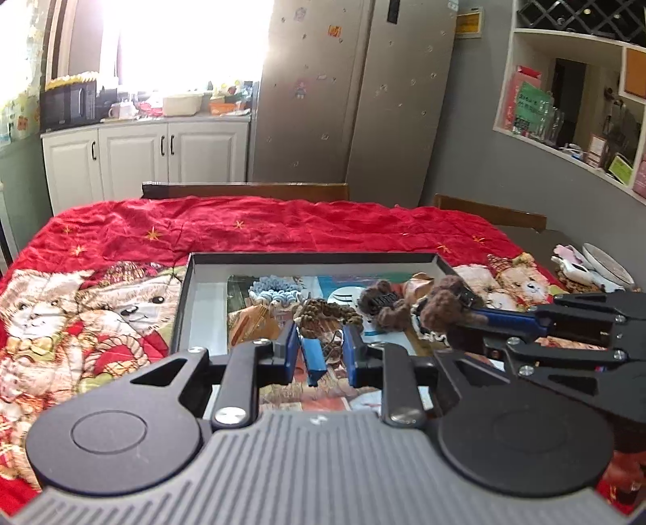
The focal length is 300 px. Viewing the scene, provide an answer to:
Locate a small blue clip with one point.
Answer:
[314,359]

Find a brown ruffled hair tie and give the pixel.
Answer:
(329, 310)

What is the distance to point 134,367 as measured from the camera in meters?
0.216

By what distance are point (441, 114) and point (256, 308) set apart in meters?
1.618

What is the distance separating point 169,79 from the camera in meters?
1.586

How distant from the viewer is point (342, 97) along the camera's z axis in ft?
3.994

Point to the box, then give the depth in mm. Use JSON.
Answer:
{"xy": [311, 257], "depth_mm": 356}

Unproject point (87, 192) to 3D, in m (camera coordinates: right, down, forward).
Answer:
(-1.427, -0.395, 1.403)

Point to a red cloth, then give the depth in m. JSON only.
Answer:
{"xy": [250, 227], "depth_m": 0.454}

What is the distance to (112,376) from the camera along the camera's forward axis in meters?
0.203

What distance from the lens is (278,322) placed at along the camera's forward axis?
269 mm

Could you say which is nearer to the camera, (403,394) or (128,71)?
(403,394)

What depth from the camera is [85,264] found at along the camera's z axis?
0.315 m

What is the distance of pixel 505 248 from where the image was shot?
0.538 metres

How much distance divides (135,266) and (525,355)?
40.4cm

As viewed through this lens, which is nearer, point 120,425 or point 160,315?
point 120,425

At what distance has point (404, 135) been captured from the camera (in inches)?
54.36

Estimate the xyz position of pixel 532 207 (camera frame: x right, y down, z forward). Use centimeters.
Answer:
(85.5, -19.6, 97.5)

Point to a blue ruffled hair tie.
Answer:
(276, 290)

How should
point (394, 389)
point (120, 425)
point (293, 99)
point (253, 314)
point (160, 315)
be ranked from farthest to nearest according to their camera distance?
point (293, 99)
point (160, 315)
point (253, 314)
point (394, 389)
point (120, 425)

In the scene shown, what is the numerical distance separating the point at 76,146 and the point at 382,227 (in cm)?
180.1

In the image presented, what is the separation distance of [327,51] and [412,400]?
1.376 meters
